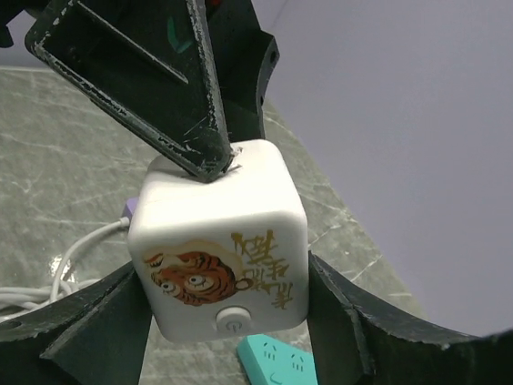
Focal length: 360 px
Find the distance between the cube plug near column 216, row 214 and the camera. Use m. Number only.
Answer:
0.107
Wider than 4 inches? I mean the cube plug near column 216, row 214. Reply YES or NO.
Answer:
NO
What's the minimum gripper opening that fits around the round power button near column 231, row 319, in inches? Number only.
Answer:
0.5
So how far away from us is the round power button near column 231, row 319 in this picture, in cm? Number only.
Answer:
12.2
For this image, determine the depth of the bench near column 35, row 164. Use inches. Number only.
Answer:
20.1
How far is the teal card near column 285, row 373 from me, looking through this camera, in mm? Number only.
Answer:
445
